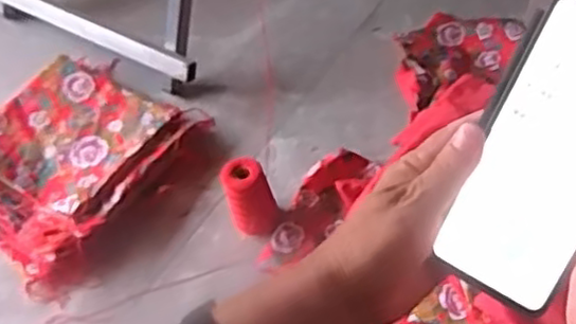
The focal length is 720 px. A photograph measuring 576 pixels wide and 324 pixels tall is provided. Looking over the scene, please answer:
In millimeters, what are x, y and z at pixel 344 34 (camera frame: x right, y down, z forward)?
(97, -204, 1193)

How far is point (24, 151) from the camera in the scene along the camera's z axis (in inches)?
42.86

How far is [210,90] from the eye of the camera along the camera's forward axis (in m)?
1.171

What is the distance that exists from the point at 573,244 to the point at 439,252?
2.92 inches

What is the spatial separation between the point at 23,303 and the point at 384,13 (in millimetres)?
699

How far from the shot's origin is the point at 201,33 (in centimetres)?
122.8

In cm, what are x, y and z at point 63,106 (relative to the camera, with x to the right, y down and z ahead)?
(-31.5, -7.5, 112.4)

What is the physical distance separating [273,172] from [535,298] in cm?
71.4

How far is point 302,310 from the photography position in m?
0.354

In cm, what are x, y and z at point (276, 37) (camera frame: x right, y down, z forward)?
(-1.1, -19.9, 121.5)

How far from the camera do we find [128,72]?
1196 millimetres

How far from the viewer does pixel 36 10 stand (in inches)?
48.24

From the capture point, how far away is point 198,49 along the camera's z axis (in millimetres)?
1207

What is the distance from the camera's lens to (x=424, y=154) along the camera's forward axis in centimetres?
39.8

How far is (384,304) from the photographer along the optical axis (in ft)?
1.217
